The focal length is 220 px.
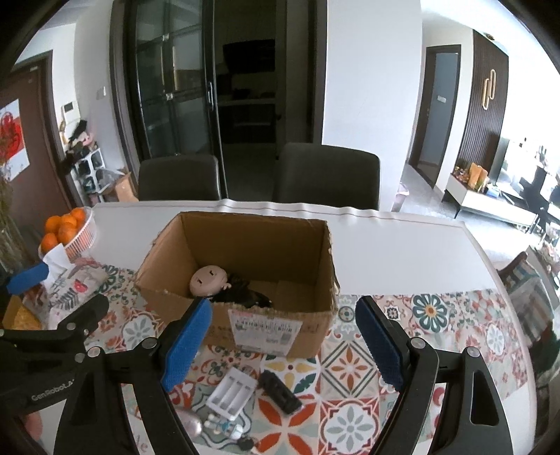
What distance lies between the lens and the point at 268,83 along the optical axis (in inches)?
94.92

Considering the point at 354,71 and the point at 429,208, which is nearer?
the point at 354,71

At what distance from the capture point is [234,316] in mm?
209

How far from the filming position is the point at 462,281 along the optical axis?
15.26 inches

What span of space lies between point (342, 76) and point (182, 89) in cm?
108.4

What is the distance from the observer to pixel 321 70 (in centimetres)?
93.6

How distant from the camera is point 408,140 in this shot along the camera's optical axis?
115.8cm

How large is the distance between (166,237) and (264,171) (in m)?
2.28

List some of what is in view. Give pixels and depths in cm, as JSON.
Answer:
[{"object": "black block", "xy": [280, 387], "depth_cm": 23.8}]

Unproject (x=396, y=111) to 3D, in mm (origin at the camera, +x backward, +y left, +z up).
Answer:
(-1039, -710, 814)

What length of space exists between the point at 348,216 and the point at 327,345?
0.37m

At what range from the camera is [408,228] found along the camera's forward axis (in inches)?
21.21

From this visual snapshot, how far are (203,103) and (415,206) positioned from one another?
7.428ft

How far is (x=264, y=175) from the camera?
2347 mm

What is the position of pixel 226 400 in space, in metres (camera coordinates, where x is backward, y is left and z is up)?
(-0.236, 0.080, -0.224)

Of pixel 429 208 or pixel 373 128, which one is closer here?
pixel 373 128

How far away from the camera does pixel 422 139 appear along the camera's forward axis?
2.71 meters

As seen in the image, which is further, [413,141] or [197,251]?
[413,141]
